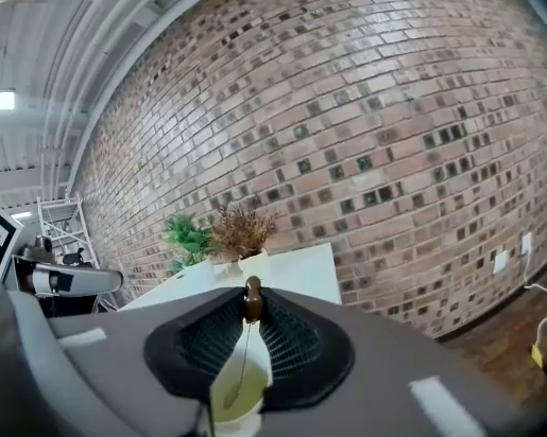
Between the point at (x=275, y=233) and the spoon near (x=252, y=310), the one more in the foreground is the spoon near (x=252, y=310).
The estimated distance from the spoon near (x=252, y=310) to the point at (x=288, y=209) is 50.7 cm.
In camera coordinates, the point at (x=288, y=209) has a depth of 59.2 cm.
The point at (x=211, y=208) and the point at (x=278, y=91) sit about 55.4 cm from each other.
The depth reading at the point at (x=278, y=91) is 50.0 cm.
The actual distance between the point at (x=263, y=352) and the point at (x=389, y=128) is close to 68.3 cm.
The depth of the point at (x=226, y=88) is 54.3 cm.
